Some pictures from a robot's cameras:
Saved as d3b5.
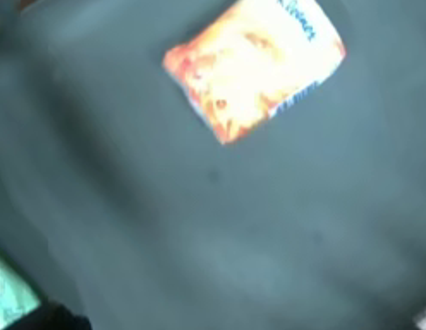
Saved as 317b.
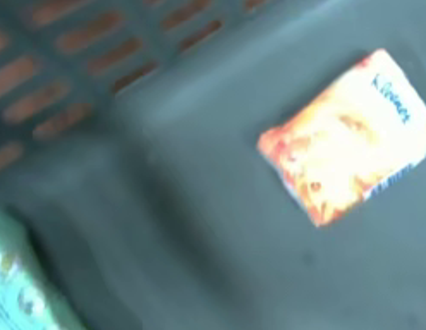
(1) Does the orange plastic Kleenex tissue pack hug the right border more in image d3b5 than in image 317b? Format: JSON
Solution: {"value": "no"}
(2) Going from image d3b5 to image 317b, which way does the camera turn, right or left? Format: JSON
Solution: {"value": "left"}
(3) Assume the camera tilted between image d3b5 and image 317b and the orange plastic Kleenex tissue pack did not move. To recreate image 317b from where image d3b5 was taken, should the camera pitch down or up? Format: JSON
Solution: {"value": "up"}
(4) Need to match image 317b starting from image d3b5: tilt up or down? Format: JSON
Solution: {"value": "up"}
